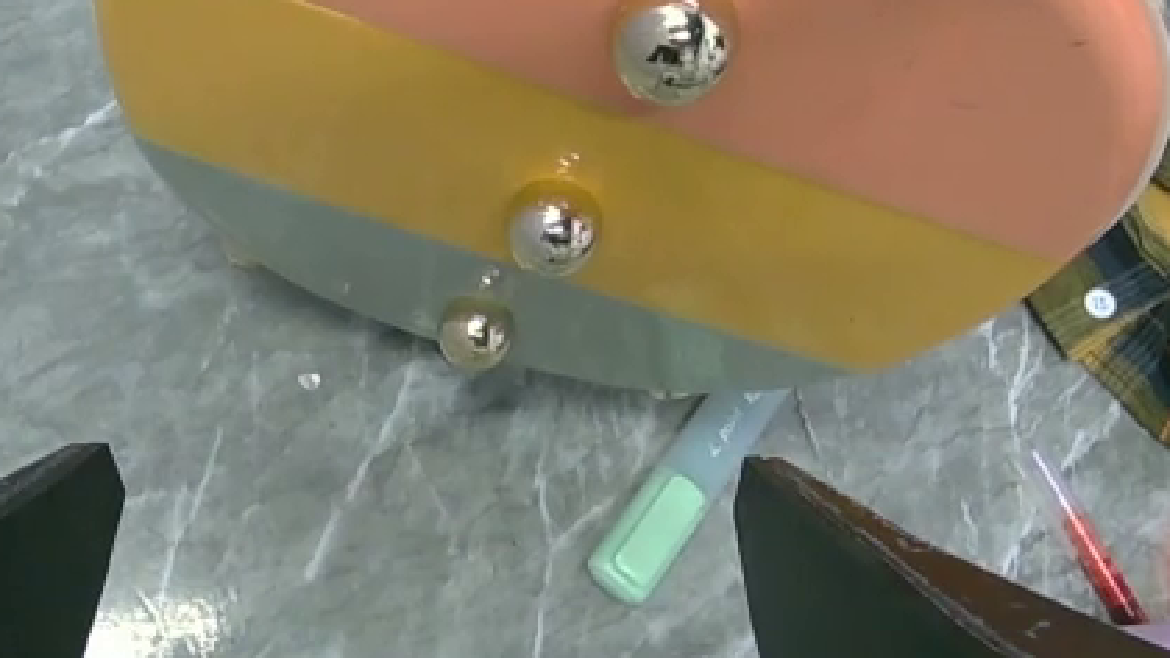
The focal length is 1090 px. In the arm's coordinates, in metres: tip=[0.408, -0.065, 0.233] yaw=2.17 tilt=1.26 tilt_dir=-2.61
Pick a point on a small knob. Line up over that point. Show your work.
Small knob: pixel (678, 20)
Spot straight below the gripper: (304, 642)
Error right in the image ≈ 0.041 m
Error up in the image ≈ 0.082 m
Image right, in the arm's axes = (cos(yaw), sin(yaw)) = (cos(2.17), sin(2.17)) = (-0.564, 0.826)
Image up, in the arm's axes = (-sin(yaw), cos(yaw)) = (-0.826, -0.564)
Move = error right · image right + error up · image up = 0.041 · (-0.564, 0.826) + 0.082 · (-0.826, -0.564) = (-0.091, -0.012) m
Target = tip + move = (0.408, -0.065) + (-0.091, -0.012) = (0.317, -0.077) m
Distance to move = √((-0.091)² + (-0.012)²) = 0.092 m
Lined up already (within 0.02 m)? 0.092 ≥ 0.02, so no
